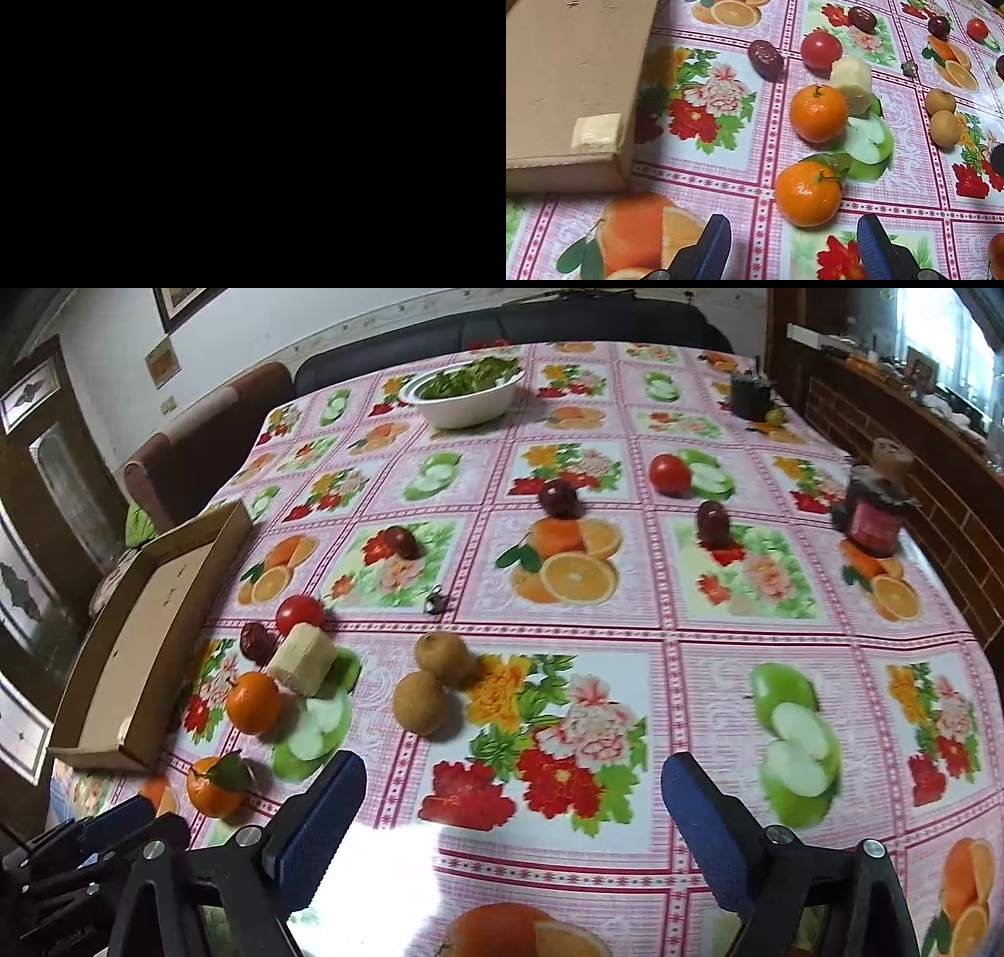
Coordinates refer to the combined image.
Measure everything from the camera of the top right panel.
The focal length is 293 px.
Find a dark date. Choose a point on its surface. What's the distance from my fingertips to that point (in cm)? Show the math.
Where the fingertips would meet: at (792, 221), depth: about 13.1 cm
Dark date: at (765, 58), depth: about 19.7 cm
Ahead = object depth - fingertip depth = 19.7 - 13.1 = 6.6 cm
Right of the fingertips: about -1.9 cm
Down from the fingertips: about -9.5 cm
Total distance = sqrt(ahead^2 + right^2 + down^2) = sqrt(6.6^2 + (-1.9)^2 + (-9.5)^2) = 11.7 cm
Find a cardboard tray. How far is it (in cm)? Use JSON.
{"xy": [542, 161], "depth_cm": 9.8}
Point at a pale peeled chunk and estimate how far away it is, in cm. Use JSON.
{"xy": [852, 78], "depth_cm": 18.6}
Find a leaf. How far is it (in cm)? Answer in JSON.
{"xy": [842, 161], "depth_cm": 15.0}
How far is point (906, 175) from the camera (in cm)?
18.9
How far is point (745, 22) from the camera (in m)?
0.239
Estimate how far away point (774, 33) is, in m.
0.239
